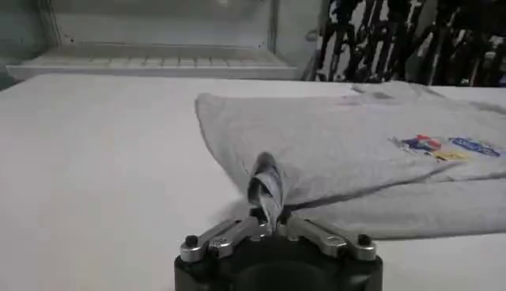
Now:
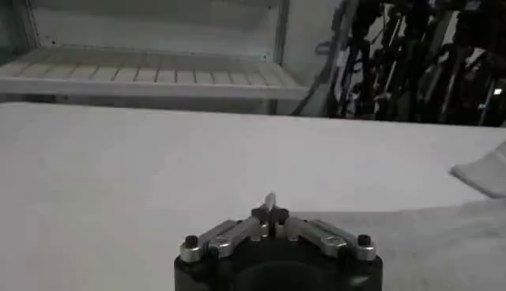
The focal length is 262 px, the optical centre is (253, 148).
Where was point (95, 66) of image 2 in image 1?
[109, 57]
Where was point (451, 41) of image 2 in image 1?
[433, 22]
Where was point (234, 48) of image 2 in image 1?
[231, 39]
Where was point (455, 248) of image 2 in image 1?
[383, 146]
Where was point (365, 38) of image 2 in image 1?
[350, 22]
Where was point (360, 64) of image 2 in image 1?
[346, 45]
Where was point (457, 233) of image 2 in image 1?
[388, 140]
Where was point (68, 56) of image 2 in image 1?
[85, 50]
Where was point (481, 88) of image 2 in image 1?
[464, 65]
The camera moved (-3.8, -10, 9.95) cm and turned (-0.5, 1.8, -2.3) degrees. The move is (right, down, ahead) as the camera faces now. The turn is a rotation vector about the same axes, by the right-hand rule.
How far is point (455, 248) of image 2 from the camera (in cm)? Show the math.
In image 1: (383, 146)
Lens distortion: small
Without the rotation = (383, 146) rotated by (0.5, -1.8, 2.3) degrees = (373, 149)
Shift in y = 149 - 248 = -99 px
Pixels from centre = 149 - 148 = 1 px
Depth = (focal length * move down - pixels from centre * move ahead) / shift = (262 * (-10) - 1 * 9.95) / (-99) = (-2620 - 9.95) / (-99) = -2629.95 / (-99) = 26.6 cm
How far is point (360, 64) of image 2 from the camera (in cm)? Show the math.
In image 1: (346, 45)
Lens distortion: small
Without the rotation = (346, 45) rotated by (0.5, -1.8, 2.3) degrees = (341, 47)
Shift in x = 341 - 360 = -19 px
Pixels from centre = 341 - 253 = 88 px
Depth = (focal length * move right - pixels from centre * move ahead) / shift = (262 * (-3.8) - 88 * 9.95) / (-19) = (-995.6 - 875.6) / (-19) = -1871.2 / (-19) = 98.5 cm
